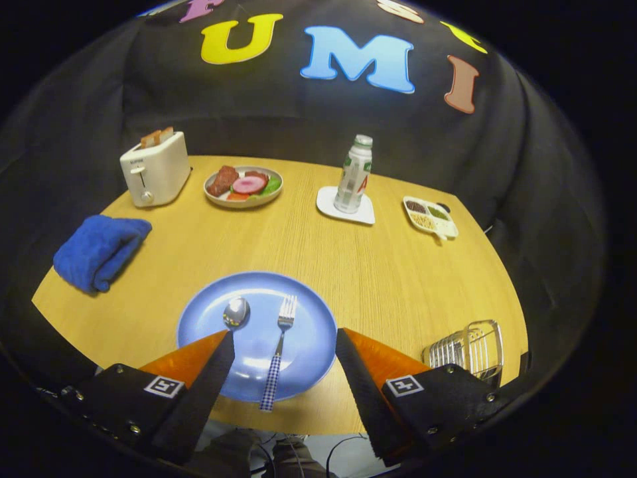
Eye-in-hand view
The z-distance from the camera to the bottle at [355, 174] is 42.6 cm.
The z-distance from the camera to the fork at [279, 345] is 24.2 cm.
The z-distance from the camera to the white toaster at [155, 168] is 34.8 cm.
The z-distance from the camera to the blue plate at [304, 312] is 28.5 cm.
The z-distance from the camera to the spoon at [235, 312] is 25.4 cm.
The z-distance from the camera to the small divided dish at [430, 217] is 52.5 cm.
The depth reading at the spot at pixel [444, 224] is 51.8 cm.
